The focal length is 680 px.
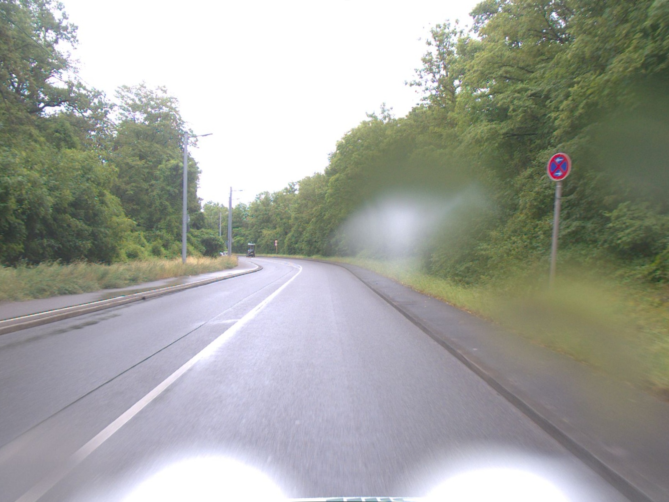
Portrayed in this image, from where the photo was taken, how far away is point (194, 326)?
13.7m

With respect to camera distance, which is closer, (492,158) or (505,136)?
(505,136)

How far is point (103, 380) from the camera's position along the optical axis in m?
8.10

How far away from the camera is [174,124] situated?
229 feet

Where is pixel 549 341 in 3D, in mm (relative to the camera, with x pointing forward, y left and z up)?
(10139, -3239, -1300)

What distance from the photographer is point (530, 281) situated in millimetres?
19349

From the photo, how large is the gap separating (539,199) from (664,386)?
1398 centimetres

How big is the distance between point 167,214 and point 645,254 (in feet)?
167

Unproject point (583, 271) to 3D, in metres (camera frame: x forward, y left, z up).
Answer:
(18.05, -6.71, -0.52)

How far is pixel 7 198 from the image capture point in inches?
908

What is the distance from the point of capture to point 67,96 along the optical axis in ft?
154

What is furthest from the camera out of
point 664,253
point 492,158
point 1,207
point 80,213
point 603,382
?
point 80,213

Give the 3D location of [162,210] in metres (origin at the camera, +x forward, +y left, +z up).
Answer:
(61.43, 15.60, 3.53)

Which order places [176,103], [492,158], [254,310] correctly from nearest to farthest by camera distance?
[254,310] → [492,158] → [176,103]

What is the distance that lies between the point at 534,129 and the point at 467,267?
17.9 feet

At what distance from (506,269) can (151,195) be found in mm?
55041

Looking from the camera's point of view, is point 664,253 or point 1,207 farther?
point 1,207

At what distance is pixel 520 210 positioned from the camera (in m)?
22.0

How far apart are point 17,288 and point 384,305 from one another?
10.1 metres

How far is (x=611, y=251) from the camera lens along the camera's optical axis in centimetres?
1694

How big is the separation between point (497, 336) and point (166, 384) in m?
5.59

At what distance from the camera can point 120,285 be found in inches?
1036

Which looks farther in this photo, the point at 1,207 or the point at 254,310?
the point at 1,207
